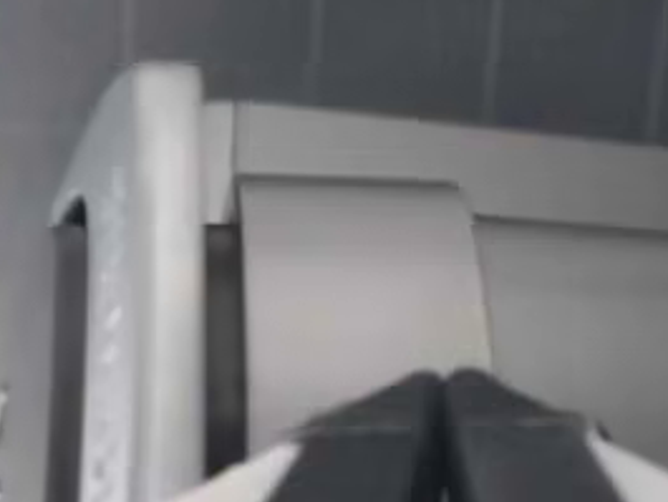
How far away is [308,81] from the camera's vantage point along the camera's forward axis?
17.12 inches

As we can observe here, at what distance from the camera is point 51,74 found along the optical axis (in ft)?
1.401

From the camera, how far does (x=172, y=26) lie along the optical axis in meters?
0.426

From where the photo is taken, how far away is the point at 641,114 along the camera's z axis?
447 millimetres

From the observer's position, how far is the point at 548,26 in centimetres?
43.6

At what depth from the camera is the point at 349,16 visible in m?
0.430

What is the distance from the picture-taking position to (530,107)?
44.3 centimetres

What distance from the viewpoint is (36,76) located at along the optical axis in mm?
427
